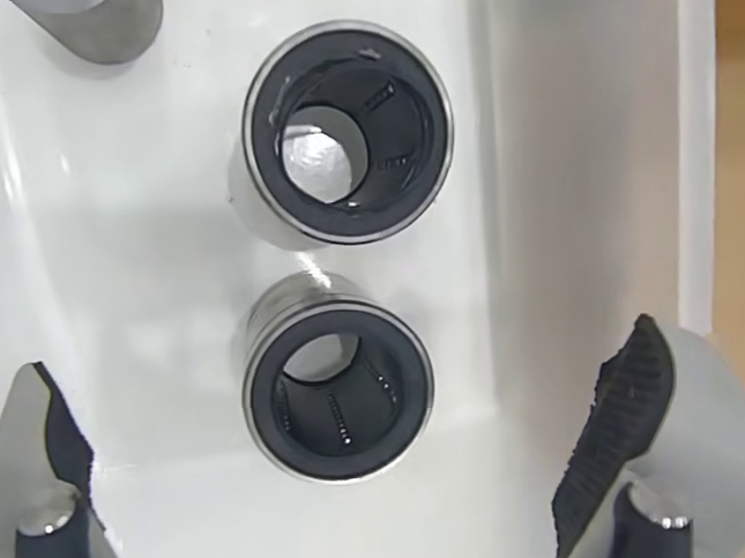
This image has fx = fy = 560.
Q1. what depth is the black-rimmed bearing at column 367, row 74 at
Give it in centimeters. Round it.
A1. The black-rimmed bearing at column 367, row 74 has a depth from the camera of 14 cm.

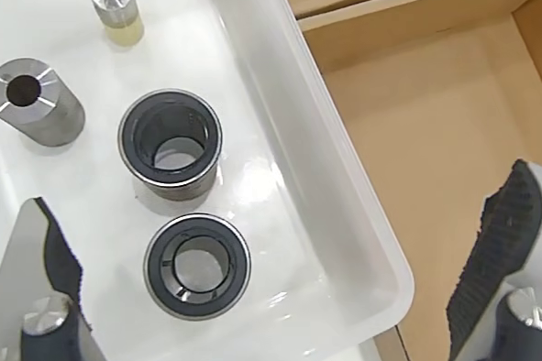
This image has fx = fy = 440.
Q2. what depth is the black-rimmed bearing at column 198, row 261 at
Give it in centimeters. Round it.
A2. The black-rimmed bearing at column 198, row 261 has a depth from the camera of 24 cm.

